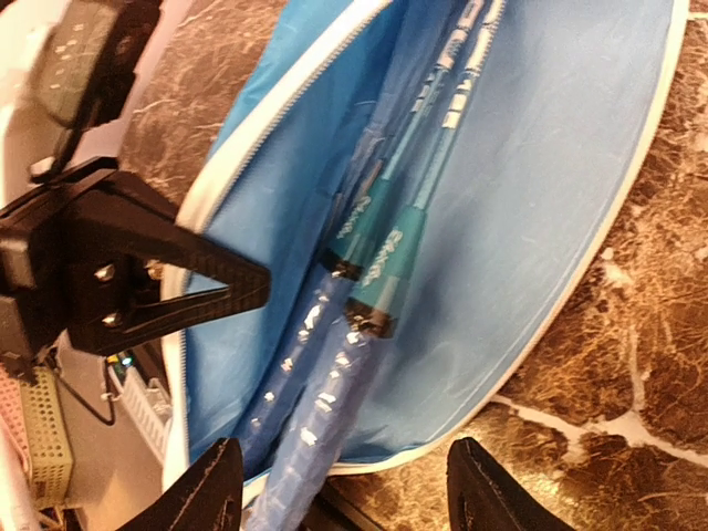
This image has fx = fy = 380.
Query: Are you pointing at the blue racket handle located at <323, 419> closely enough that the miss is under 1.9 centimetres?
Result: no
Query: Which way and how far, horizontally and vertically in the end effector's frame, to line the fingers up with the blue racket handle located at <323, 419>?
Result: left: 0.009 metres / down: 0.033 metres
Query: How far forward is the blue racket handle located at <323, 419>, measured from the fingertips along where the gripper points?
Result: roughly 0.043 metres
